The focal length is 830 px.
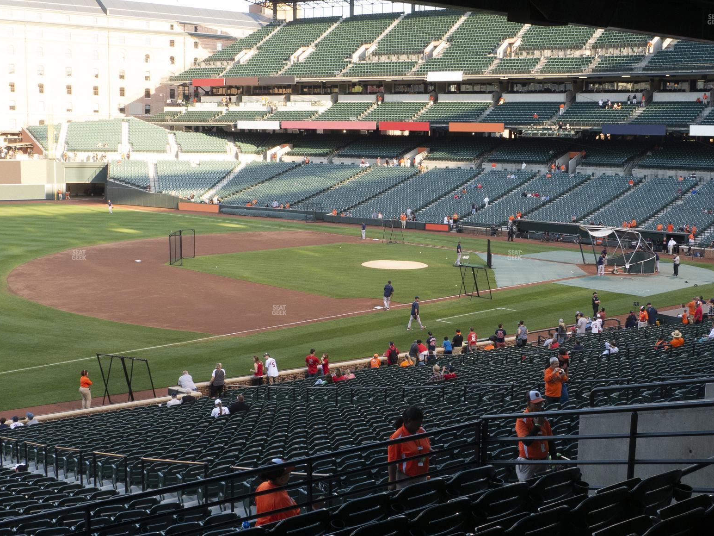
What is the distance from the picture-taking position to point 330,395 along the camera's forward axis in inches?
826

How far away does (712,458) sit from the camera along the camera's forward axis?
21.4ft

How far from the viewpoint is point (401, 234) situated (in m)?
60.1

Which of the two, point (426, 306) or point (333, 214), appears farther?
point (333, 214)

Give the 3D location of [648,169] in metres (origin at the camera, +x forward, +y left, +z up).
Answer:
(64.81, -23.00, 7.80)

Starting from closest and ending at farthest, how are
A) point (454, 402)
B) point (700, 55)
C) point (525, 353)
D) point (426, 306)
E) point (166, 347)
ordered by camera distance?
point (454, 402) → point (525, 353) → point (166, 347) → point (426, 306) → point (700, 55)

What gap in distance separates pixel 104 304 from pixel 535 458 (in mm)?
29473

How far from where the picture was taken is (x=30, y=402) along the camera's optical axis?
76.6ft

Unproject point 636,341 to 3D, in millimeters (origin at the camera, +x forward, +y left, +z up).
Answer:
(23864, -8127, -2131)

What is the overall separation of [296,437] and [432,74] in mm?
65712

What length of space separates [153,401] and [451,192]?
4837 cm

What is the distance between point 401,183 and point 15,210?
32.7m

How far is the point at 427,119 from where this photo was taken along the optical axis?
77422 millimetres

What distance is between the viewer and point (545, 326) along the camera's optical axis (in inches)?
1271

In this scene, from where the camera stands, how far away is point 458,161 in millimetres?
76123

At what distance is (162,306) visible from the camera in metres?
35.5

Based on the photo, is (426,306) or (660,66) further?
(660,66)

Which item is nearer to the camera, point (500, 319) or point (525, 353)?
point (525, 353)

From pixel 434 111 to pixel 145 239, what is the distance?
3426cm

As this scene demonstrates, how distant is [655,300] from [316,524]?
109 feet

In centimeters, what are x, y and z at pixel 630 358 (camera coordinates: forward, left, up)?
(1978, -660, -219)

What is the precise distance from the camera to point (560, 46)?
2802 inches

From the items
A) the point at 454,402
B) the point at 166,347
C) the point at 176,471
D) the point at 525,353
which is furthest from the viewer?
the point at 166,347
